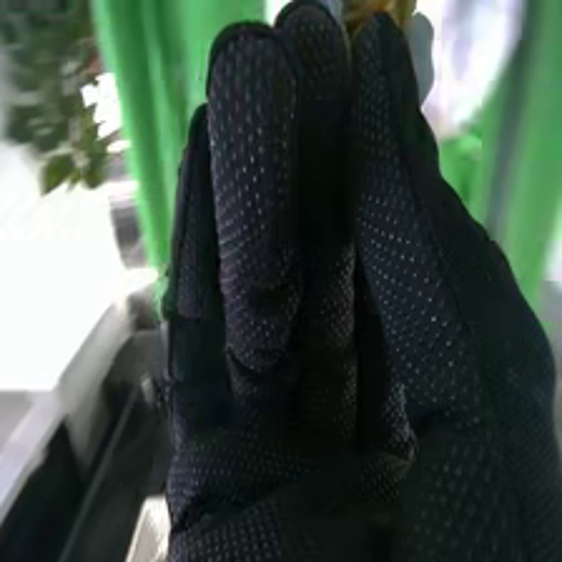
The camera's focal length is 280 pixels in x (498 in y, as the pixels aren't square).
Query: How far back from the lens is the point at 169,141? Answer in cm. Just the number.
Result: 131.8
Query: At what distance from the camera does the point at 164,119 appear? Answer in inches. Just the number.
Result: 50.5
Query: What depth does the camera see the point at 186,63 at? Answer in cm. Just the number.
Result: 120.3
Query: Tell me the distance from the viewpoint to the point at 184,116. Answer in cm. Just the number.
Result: 128.0
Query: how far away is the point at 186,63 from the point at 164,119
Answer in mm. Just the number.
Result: 187
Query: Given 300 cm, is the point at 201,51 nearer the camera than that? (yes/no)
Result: Yes.
